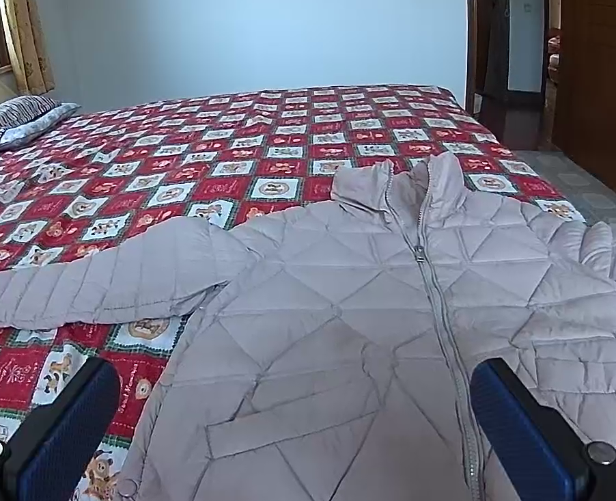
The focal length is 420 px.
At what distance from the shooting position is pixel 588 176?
2.16 m

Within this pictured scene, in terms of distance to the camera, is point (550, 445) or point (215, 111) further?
point (215, 111)

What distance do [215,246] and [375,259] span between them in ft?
0.63

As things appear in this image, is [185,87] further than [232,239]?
Yes

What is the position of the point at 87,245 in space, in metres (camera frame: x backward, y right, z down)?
(-0.611, -0.353, -0.007)

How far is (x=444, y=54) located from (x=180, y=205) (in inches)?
83.45

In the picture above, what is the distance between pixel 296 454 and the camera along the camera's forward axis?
0.905ft

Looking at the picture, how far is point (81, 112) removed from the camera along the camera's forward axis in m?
2.26

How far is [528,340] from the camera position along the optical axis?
0.32 meters

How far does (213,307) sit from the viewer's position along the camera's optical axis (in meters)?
0.41

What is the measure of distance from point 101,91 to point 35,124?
1.07 m

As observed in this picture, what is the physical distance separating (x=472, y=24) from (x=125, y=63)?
2086 millimetres

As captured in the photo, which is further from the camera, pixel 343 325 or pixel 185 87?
pixel 185 87

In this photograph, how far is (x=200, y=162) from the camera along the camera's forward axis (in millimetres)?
854

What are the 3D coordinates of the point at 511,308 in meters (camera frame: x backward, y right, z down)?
(-0.385, 0.205, 0.059)

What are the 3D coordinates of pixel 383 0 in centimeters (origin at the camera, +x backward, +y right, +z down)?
(-203.6, 43.5, -139.6)

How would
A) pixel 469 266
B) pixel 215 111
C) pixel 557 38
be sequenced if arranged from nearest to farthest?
pixel 469 266 < pixel 215 111 < pixel 557 38

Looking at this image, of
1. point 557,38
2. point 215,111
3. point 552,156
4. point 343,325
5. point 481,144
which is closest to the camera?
point 343,325

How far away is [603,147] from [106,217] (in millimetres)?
2586

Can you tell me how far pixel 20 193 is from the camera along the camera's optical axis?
816 millimetres

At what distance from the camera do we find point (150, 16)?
2.03 m

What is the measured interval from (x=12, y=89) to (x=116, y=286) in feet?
6.20

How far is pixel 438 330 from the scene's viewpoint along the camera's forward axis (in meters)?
0.37
